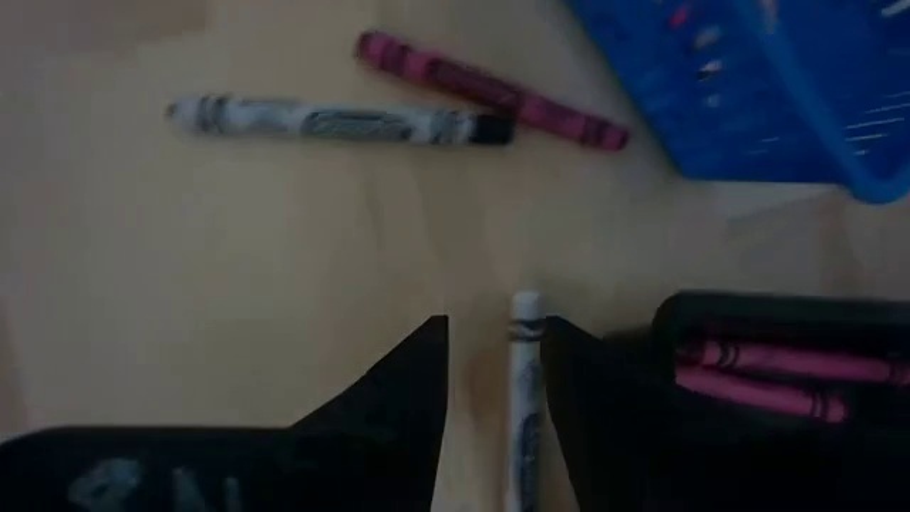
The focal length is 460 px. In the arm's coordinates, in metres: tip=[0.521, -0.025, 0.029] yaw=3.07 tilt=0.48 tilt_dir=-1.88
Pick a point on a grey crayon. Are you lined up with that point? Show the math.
Grey crayon: pixel (526, 384)
Where the gripper would land: (481, 335)
Error right in the picture ≈ 0.013 m
Error up in the picture ≈ -0.014 m
Picture right, in the arm's axes = (cos(yaw), sin(yaw)) = (cos(3.07), sin(3.07)) = (-0.997, 0.072)
Picture up, in the arm's axes = (-sin(yaw), cos(yaw)) = (-0.072, -0.997)
Move = error right · picture right + error up · picture up = 0.013 · (-0.997, 0.072) + (-0.014) · (-0.072, -0.997) = (-0.012, 0.015) m
New position = tip + move = (0.521, -0.025) + (-0.012, 0.015) = (0.509, -0.010) m
Distance to move = √((-0.012)² + 0.015²) = 0.019 m
Lined up (within 0.02 m)? 0.019 < 0.02, so yes
